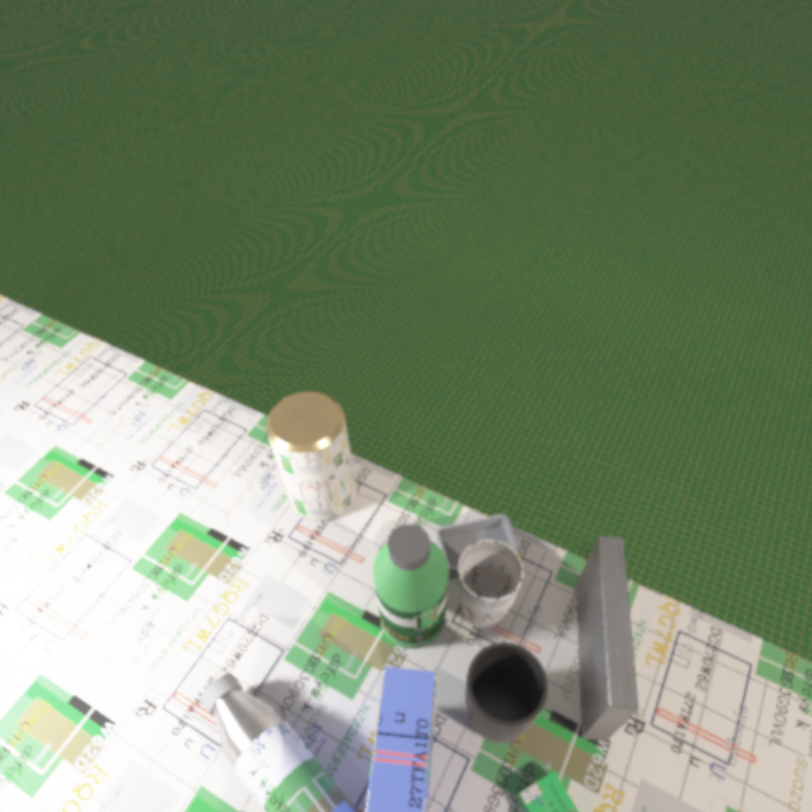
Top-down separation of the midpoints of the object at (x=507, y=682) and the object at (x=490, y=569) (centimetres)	8.4
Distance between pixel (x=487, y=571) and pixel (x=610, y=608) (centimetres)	11.9
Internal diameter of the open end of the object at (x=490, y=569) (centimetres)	4.9
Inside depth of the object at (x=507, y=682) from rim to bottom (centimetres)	7.2
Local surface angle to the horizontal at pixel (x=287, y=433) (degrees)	1
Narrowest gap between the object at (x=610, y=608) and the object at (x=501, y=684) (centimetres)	3.7
